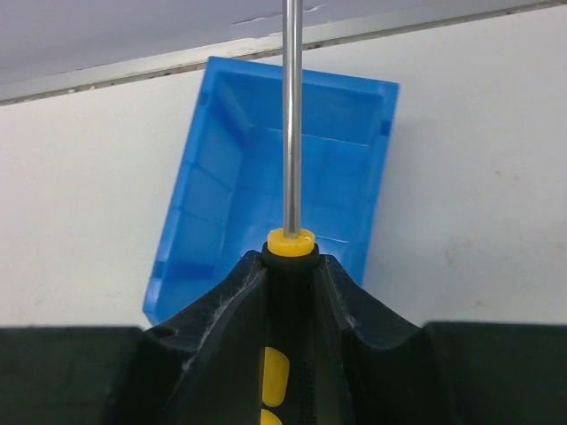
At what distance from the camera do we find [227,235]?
391 mm

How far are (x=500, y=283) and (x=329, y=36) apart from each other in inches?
12.31

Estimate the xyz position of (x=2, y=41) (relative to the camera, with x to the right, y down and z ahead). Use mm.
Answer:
(-293, -179, 407)

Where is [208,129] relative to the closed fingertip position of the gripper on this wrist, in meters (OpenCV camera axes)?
(-0.062, -0.084, 0.159)

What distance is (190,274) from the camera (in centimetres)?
32.5

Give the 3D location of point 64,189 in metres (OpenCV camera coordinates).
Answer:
(-0.241, -0.025, 0.429)

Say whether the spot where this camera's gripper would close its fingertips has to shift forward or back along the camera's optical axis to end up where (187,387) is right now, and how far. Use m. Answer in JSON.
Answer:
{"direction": "back", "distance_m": 0.098}

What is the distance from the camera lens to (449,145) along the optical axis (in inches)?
14.92

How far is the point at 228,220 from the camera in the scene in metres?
0.393

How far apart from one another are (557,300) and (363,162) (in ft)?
0.729

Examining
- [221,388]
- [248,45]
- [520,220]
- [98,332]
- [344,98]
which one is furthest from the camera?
[248,45]

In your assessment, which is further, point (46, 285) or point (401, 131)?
point (46, 285)

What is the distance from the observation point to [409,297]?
1.190ft

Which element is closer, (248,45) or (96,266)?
(96,266)

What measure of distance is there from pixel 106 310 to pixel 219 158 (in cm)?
20.4

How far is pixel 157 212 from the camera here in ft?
1.346

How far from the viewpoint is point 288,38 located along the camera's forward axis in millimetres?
122

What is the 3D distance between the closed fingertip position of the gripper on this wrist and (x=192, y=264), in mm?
196

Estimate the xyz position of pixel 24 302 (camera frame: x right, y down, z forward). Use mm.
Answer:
(-275, 95, 414)

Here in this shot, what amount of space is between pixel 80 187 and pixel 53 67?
0.506 ft

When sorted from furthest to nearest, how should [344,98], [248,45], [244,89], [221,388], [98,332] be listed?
1. [248,45]
2. [244,89]
3. [344,98]
4. [221,388]
5. [98,332]

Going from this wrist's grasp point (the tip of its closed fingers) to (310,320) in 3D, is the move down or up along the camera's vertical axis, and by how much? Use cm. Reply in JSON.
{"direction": "down", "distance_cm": 1.9}

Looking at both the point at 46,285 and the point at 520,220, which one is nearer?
the point at 520,220

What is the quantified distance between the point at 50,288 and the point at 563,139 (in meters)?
0.545

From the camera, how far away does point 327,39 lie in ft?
1.391

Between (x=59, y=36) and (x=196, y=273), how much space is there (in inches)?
11.70

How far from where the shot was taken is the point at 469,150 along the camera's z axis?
37.6cm
